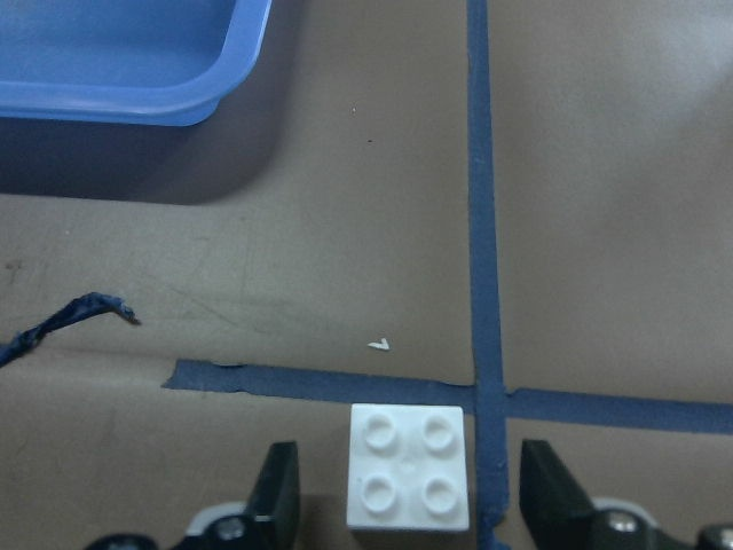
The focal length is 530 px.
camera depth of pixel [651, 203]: 0.211 m.
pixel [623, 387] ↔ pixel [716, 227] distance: 0.081 m.
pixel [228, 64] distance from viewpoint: 0.196 m.
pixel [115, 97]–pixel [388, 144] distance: 0.104 m.
